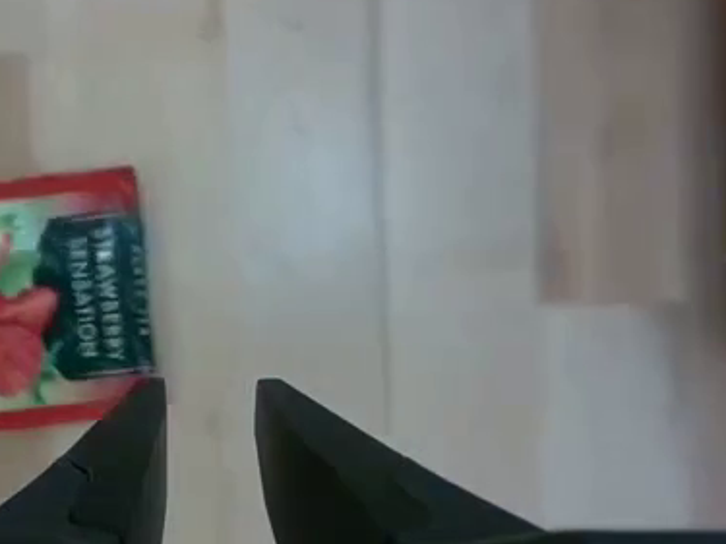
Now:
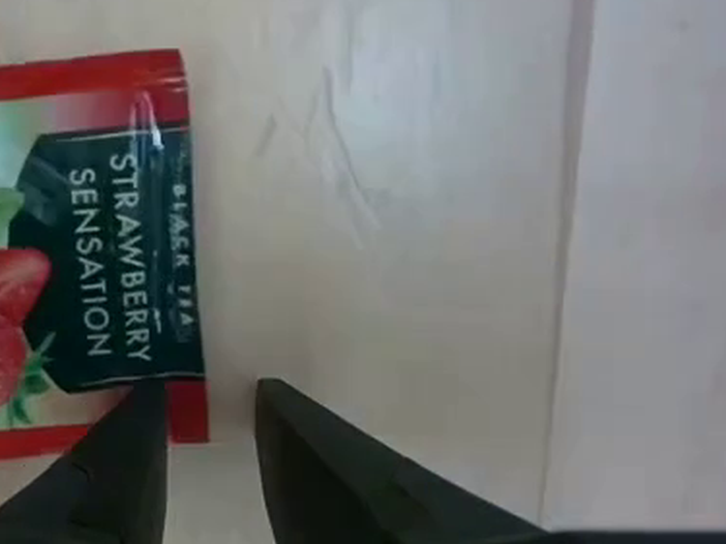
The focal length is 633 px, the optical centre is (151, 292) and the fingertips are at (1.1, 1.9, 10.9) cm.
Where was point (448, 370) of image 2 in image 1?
[315, 360]
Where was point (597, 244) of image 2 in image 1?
[403, 281]
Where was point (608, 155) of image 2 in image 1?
[408, 231]
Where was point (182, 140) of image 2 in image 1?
[137, 219]
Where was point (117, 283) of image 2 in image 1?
[99, 309]
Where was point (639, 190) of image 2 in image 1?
[426, 249]
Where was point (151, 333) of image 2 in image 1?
[122, 341]
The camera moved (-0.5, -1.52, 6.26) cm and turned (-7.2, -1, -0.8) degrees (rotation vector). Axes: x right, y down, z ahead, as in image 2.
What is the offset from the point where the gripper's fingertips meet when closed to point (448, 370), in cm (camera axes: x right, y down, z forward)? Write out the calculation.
Match in image 1: (315, 360)
Lens distortion: small
With the camera's turn undone = (315, 360) rotated by (7.2, 1, 0.8) degrees = (325, 283)
Parallax in x = 325 − 448 = -123 px
Pixels from centre = 325 − 151 = 174 px
Depth = (focal length × move right − pixels from centre × move ahead) / parallax = (633 × (-0.5) − 174 × 6.26) / (-123) = (-316.5 − 1089.24) / (-123) = -1405.74 / (-123) = 11.4 cm
Right of the camera = (x − centre x) × depth / focal length = (448 − 151) × 11.4 / 633 = 5.3 cm
Down from the camera = (y − centre y) × depth / focal length = (370 − 292) × 11.4 / 633 = 1.4 cm
Offset = (right, down, depth) − fingertips = (5.3, 1.4, 11.4) − (1.1, 1.9, 10.9) = (4.2, -0.5, 0.5) cm
Between the fingers? maybe
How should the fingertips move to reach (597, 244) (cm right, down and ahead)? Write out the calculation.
Match in image 1: (403, 281)
Lens distortion: small
With the camera's turn undone = (403, 281) rotated by (7.2, 1, 0.8) degrees = (419, 204)
Parallax in x = 419 − 597 = -178 px
Pixels from centre = 419 − 151 = 268 px
Depth = (focal length × move right − pixels from centre × move ahead) / parallax = (633 × (-0.5) − 268 × 6.26) / (-178) = (-316.5 − 1677.68) / (-178) = -1994.18 / (-178) = 11.2 cm
Right of the camera = (x − centre x) × depth / focal length = (597 − 151) × 11.2 / 633 = 7.9 cm
Down from the camera = (y − centre y) × depth / focal length = (244 − 292) × 11.2 / 633 = -0.8 cm
Offset = (right, down, depth) − fingertips = (7.9, -0.8, 11.2) − (1.1, 1.9, 10.9) = (6.8, -2.7, 0.3) cm
Between the fingers? no
